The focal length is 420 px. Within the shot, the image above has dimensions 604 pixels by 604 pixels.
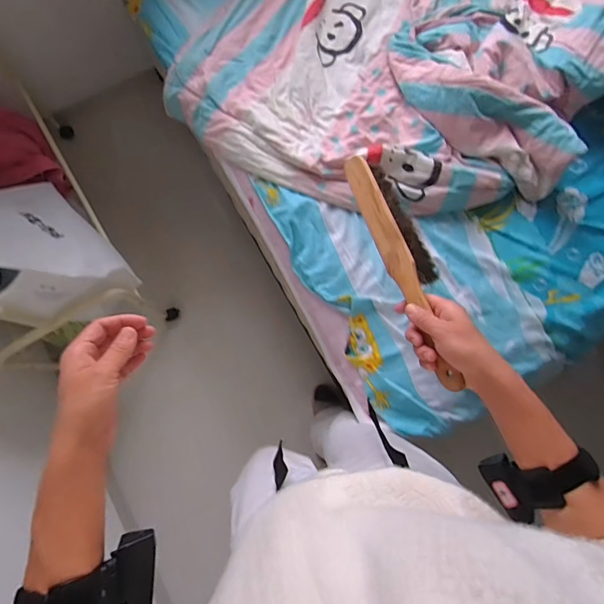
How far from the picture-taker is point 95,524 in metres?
0.348

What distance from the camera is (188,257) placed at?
1.477 m

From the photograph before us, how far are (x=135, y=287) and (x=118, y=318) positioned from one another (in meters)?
0.762

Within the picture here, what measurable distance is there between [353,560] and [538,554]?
0.377ft

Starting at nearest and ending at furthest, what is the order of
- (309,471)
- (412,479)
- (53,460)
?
(53,460) → (412,479) → (309,471)

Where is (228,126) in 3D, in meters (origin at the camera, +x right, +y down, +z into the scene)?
(-0.173, -0.408, 0.967)

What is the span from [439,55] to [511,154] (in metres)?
0.287

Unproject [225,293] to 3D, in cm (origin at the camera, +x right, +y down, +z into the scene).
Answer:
(-27.6, -3.1, 149.7)

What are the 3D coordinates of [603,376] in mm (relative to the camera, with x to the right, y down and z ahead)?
(929, 229, 1315)

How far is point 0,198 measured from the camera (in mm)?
1021

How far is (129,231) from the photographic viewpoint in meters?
1.482

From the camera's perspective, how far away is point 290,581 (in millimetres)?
269

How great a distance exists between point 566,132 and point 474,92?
7.89 inches

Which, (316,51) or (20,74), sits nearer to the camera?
(316,51)

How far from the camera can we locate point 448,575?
243mm

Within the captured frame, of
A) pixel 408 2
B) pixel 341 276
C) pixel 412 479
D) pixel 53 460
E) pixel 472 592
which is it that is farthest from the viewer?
pixel 408 2

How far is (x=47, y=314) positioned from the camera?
0.907m

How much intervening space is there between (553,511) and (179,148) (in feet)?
4.476

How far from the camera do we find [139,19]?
1.072 meters

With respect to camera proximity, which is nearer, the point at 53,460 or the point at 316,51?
the point at 53,460

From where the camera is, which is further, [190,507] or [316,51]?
[190,507]

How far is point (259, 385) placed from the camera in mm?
1524

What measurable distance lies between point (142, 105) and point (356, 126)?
0.794m
